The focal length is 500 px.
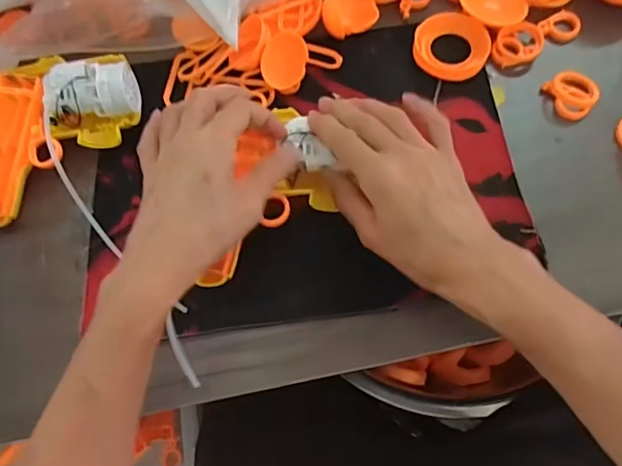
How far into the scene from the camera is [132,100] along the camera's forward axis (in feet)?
1.222

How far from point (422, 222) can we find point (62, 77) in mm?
289

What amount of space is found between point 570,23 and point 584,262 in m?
0.192

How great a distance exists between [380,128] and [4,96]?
0.939 feet

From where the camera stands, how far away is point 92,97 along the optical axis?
36.5 cm

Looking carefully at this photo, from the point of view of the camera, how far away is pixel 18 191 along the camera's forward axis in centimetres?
37.0

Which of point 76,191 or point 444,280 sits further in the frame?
point 76,191

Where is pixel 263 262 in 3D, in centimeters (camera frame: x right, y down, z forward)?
(-3.4, 2.1, 35.8)

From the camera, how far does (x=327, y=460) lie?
0.465 metres

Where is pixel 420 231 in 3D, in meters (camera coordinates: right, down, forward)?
(0.063, -0.001, 0.285)

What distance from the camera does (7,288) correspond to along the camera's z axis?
1.195 feet

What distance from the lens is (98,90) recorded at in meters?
0.358

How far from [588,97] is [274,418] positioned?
37.8 cm

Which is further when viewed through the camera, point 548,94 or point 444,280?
point 548,94

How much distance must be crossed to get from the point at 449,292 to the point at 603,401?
0.317 feet

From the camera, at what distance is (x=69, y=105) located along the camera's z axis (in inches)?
14.49

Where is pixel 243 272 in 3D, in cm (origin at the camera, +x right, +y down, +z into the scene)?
(-4.9, 2.8, 35.5)

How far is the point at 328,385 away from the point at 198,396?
188mm

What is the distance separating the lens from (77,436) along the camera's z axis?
234 millimetres

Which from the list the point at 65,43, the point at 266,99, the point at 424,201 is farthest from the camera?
the point at 65,43

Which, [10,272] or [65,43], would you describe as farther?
[65,43]

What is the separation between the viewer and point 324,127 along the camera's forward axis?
0.328m

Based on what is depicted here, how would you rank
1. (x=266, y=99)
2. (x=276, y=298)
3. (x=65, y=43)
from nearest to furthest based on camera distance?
(x=276, y=298) → (x=266, y=99) → (x=65, y=43)
